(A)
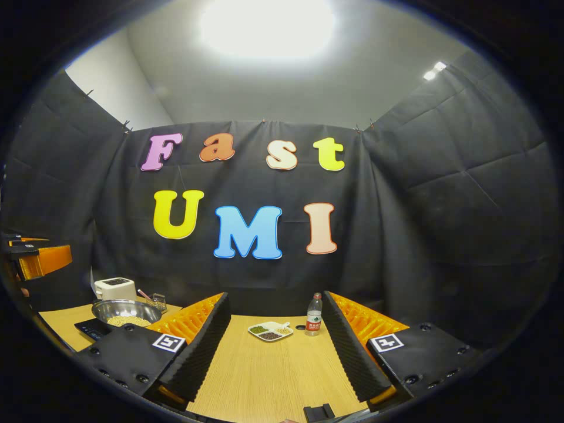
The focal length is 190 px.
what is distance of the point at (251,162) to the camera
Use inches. I'd estimate 43.8in.
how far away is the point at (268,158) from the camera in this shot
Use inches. Close to 44.4in.
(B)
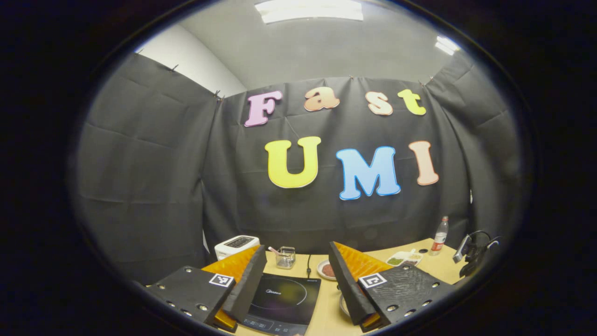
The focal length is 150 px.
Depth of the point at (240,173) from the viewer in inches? Roughly 37.1in from the viewpoint.
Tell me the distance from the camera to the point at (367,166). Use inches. Around 31.9in.
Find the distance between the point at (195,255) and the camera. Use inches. I'd say 25.7in.
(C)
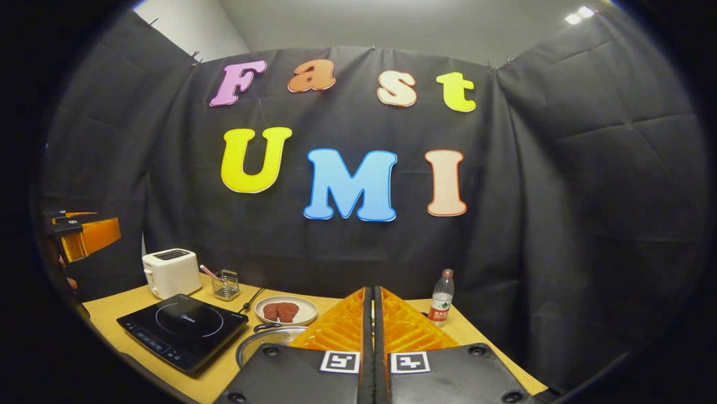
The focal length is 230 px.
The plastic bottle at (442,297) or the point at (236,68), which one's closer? Should be the plastic bottle at (442,297).
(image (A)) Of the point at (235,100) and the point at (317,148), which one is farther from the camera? The point at (235,100).
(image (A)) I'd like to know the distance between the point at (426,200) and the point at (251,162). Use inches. Around 38.5in, point to point.
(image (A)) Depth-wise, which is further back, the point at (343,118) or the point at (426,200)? The point at (343,118) is deeper.
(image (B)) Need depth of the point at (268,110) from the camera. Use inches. The camera is 40.2in from the point at (268,110).
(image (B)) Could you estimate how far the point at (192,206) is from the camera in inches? Roughly 31.1in from the viewpoint.
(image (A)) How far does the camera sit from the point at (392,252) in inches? The point at (392,252) sits about 31.3in away.
